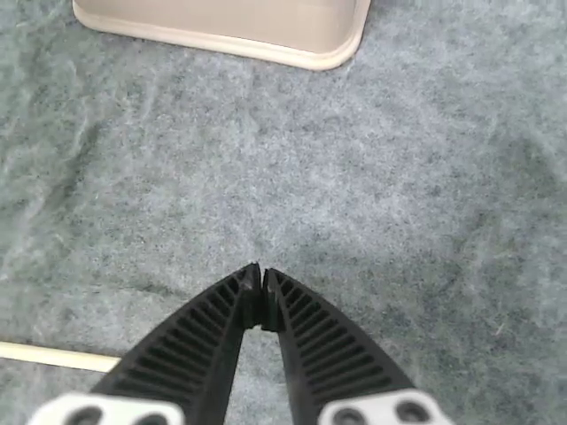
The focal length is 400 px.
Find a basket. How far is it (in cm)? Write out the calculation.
Pixel: (230, 27)
Opposite edges: (120, 34), (361, 34)
Apparent span = 361 − 120 = 241 px
Real span ≈ 11.6 cm
Distance from the camera = focal length × real span ÷ apparent span = 400 × 11.6 ÷ 241 = 19.3 cm
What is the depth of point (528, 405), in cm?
13.6
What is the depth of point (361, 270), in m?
0.156
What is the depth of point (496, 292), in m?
0.148
